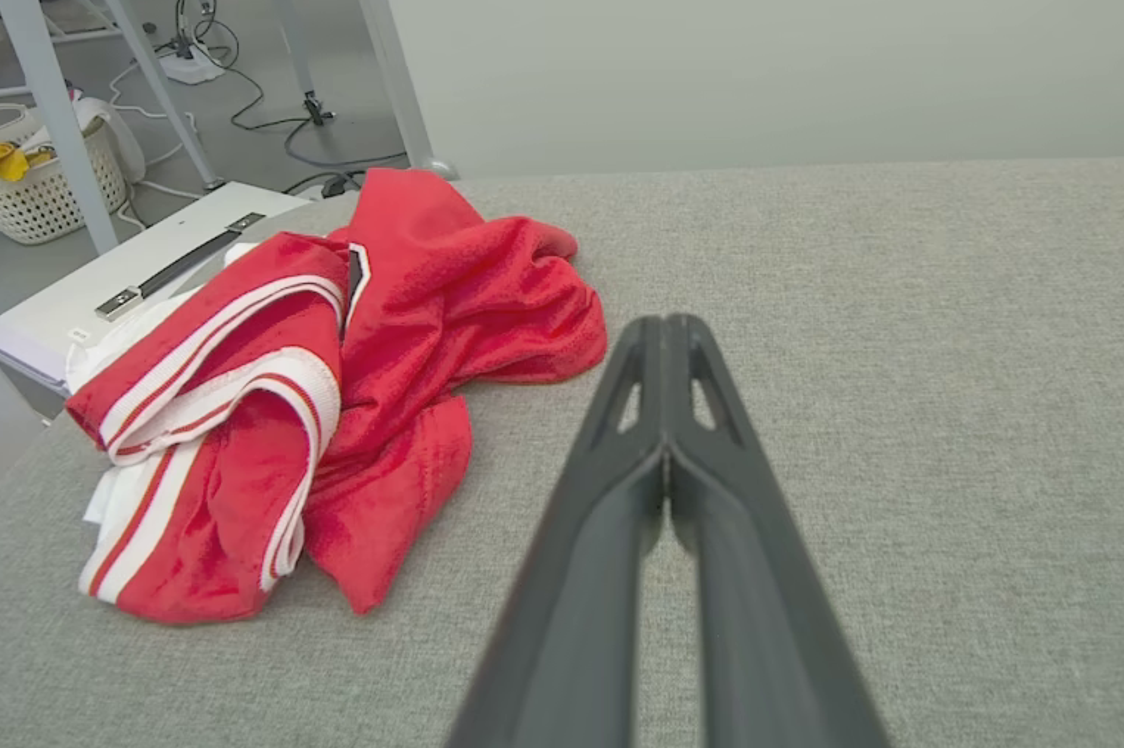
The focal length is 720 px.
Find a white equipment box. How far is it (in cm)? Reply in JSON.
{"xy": [72, 311], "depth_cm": 67.0}
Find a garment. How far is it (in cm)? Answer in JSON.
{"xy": [466, 301], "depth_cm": 27.7}
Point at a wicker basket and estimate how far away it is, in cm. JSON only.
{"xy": [27, 205], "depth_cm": 102.3}
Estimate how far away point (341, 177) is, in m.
1.142
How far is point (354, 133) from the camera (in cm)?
129.4
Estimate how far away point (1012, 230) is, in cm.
34.7
